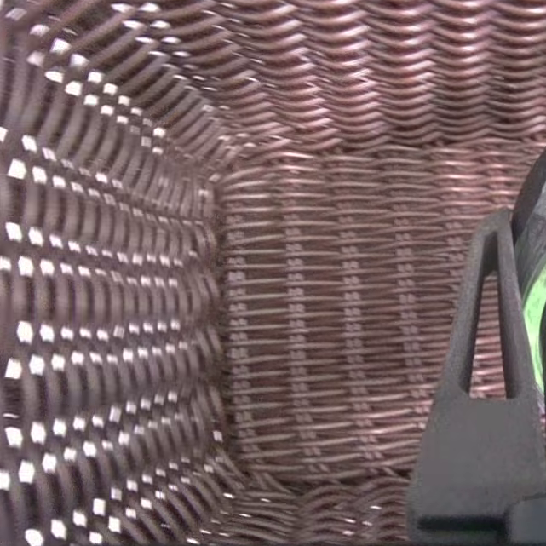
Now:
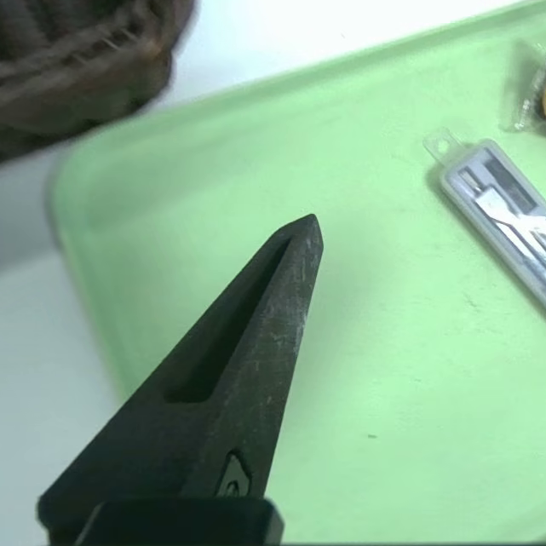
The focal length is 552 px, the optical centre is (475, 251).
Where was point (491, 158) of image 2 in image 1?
out of view
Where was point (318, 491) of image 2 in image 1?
out of view
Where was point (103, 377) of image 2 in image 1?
out of view
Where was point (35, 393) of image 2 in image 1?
out of view
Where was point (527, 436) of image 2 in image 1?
out of view
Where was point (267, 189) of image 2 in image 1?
out of view
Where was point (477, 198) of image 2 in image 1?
out of view
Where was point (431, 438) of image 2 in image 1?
out of view
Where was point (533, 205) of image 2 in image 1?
out of view
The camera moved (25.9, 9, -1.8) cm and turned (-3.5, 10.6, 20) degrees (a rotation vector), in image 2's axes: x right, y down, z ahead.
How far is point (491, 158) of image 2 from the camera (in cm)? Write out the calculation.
Same point in image 1: out of view, so can't triangulate
Depth by eye ≈ 28.3 cm
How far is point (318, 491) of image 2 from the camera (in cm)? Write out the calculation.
Same point in image 1: out of view, so can't triangulate
Depth by eye ≈ 24.8 cm
